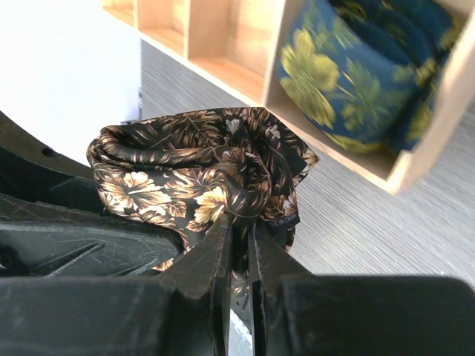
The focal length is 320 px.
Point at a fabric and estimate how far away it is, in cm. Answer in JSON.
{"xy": [363, 55], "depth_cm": 14.3}
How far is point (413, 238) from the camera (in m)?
0.23
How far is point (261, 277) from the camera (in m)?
0.08
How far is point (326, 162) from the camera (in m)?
0.27
